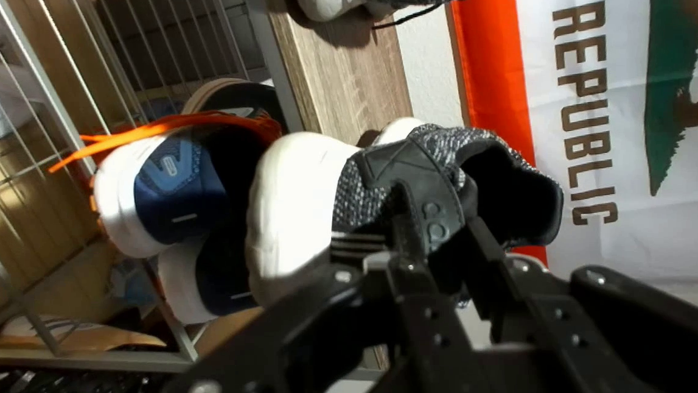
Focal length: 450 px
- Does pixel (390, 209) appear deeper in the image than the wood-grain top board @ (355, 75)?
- No.
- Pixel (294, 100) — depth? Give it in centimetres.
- Roughly 28.6 cm.
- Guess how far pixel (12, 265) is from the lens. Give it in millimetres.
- Roughly 712 mm.
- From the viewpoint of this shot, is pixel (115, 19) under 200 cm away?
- Yes.
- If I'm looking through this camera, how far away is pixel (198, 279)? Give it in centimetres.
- Roughly 39.7 cm.
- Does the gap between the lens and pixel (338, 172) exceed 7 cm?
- Yes.
